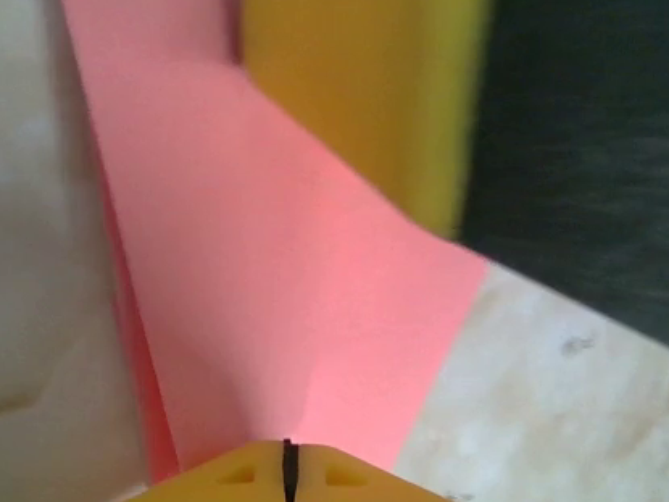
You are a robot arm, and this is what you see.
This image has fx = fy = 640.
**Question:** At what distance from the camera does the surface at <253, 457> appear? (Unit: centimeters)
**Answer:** 8.4 cm

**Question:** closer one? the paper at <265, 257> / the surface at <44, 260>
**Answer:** the surface at <44, 260>

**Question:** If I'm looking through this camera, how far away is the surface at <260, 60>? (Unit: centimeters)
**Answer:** 8.4 cm

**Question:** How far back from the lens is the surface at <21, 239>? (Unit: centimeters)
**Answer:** 7.6 cm

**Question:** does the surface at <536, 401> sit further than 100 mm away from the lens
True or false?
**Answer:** true

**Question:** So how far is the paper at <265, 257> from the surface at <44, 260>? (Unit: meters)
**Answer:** 0.034 m

